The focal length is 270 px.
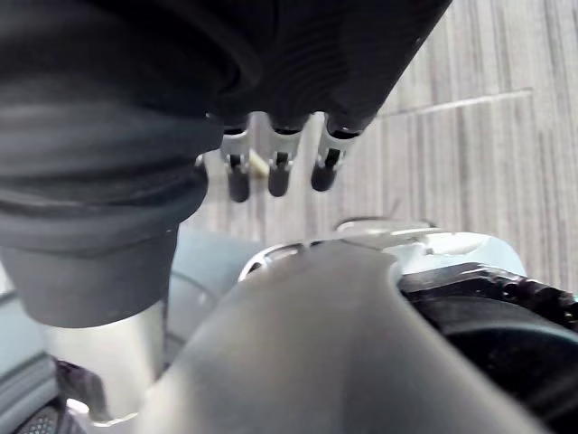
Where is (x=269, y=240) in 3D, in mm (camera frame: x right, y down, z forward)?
(-28, 33, 639)

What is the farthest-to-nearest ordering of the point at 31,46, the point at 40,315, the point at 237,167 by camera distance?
the point at 237,167
the point at 40,315
the point at 31,46

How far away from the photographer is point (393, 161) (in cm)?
55.3

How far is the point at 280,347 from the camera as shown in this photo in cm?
6.7

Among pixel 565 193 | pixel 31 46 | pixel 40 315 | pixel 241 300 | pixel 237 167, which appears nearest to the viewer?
pixel 31 46

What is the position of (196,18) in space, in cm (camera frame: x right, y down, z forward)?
(-1.1, -2.8, 3.6)

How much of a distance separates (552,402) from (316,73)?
0.333 ft

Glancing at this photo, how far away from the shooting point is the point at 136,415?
3.74 inches

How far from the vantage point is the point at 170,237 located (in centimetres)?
7.0

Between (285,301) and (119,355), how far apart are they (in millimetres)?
46

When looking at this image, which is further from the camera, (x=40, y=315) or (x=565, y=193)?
(x=565, y=193)

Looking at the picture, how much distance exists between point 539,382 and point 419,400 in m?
0.053

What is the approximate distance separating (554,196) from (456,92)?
0.821 ft

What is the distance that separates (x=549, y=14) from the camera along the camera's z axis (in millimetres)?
474

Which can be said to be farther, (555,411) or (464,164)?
(464,164)

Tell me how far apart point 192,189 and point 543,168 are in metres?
0.625

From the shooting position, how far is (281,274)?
0.104 m

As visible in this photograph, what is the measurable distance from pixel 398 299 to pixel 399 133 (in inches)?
21.54

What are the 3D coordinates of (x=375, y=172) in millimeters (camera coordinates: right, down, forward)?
(192, -112, 563)

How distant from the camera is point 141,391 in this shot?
9.8 cm

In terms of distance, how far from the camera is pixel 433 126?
53.2cm

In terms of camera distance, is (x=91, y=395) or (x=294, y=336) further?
(x=91, y=395)

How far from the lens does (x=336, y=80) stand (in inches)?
2.36
